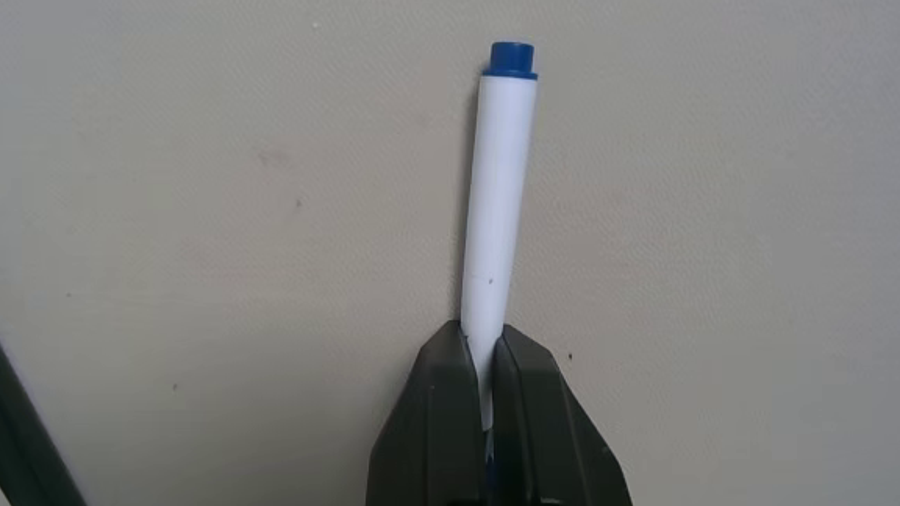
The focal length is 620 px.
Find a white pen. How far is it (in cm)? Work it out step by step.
Position in the image: (500, 200)
Opposite edges: (464, 232), (516, 237)
Apparent size = √((516 - 464)² + (237 - 232)²) = 52 px
Actual size ≈ 1.1 cm
Distance from the camera = focal length × actual size / apparent size = 620 × 1.1 / 52 = 13.1 cm
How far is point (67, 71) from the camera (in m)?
0.118
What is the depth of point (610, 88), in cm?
12.3
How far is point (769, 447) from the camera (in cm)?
14.9
